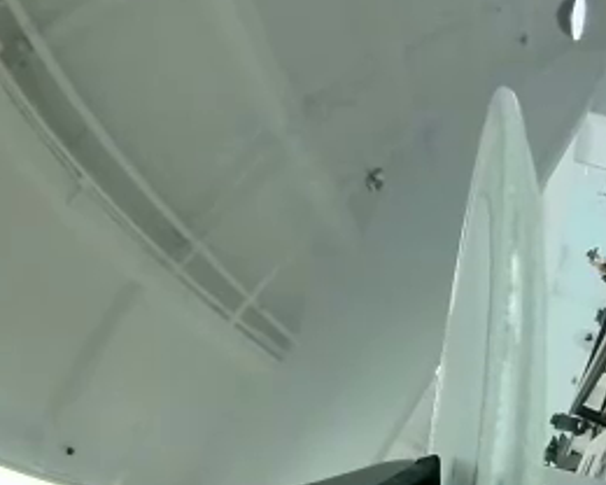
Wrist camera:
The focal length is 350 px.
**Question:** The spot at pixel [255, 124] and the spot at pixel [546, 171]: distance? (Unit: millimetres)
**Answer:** around 3097 mm

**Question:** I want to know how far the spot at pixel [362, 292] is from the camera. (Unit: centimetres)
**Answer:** around 325.3 cm

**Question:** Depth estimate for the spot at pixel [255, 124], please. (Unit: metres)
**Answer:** around 2.598 m

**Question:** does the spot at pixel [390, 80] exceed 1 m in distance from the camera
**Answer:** yep

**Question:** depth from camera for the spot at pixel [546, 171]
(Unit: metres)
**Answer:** around 3.322 m

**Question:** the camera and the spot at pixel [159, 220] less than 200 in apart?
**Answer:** yep

